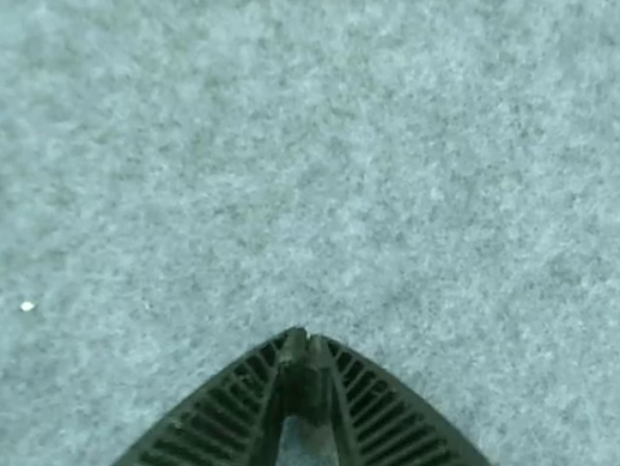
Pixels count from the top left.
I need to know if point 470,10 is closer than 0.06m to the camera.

nope

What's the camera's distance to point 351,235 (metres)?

approximately 0.130m

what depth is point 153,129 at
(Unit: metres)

approximately 0.125m

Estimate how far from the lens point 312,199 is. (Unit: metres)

approximately 0.129m

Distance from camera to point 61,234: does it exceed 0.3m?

nope

